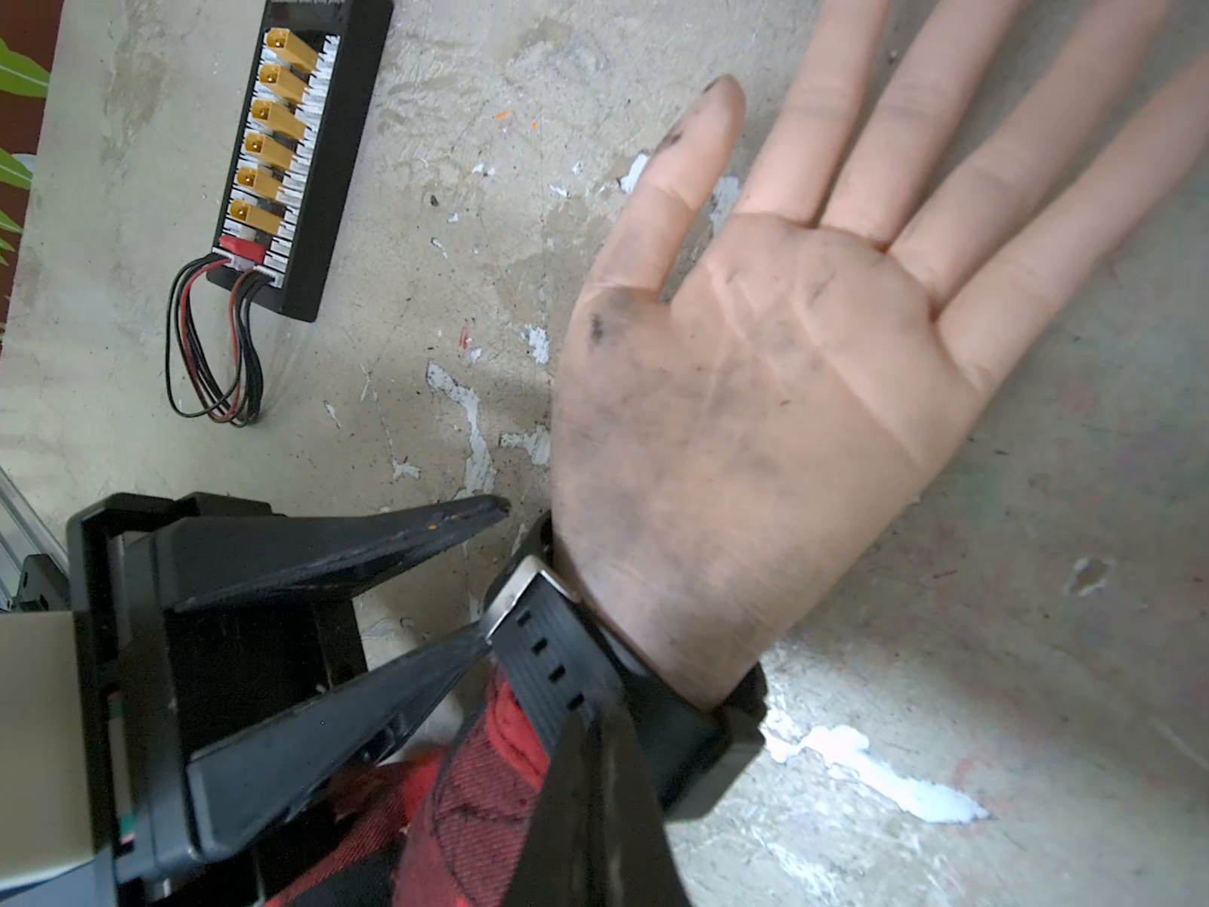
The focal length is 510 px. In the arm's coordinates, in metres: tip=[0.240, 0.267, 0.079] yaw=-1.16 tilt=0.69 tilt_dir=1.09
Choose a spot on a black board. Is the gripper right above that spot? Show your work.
Black board: pixel (289, 156)
Spot straight below the gripper: (695, 638)
Offset right in the picture ≈ -0.182 m
Offset up in the picture ≈ 0.183 m
Picture right, in the arm's axes = (cos(yaw), sin(yaw)) = (cos(-1.16), sin(-1.16)) = (0.399, -0.917)
Picture up, in the arm's axes = (-sin(yaw), cos(yaw)) = (0.917, 0.399)
Move = offset right · picture right + offset up · picture up = -0.182 · (0.399, -0.917) + 0.183 · (0.917, 0.399) = (0.095, 0.240) m
Goal = tip + move = (0.240, 0.267) + (0.095, 0.240) = (0.335, 0.507) m
Length of the move = √(0.095² + 0.240²) = 0.258 m
Lined up (within 0.02 m)? 0.258 ≥ 0.02, so no
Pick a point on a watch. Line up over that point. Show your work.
Watch: pixel (682, 729)
Spot straight below the gripper: (695, 638)
Offset right in the picture ≈ 0.013 m, ignoring height (the point only appears left of the landing spot because of the viewpoint)
Offset up in the picture ≈ -0.001 m
Picture right, in the arm's axes = (cos(yaw), sin(yaw)) = (cos(-1.16), sin(-1.16)) = (0.399, -0.917)
Picture up, in the arm's axes = (-sin(yaw), cos(yaw)) = (0.917, 0.399)
Move = offset right · picture right + offset up · picture up = 0.013 · (0.399, -0.917) + (-0.001) · (0.917, 0.399) = (0.004, -0.012) m
Goal = tip + move = (0.240, 0.267) + (0.004, -0.012) = (0.244, 0.255) m
Length of the move = √(0.004² + (-0.012)²) = 0.013 m
Lined up before the move (within 0.02 m)? 0.013 < 0.02, so yes
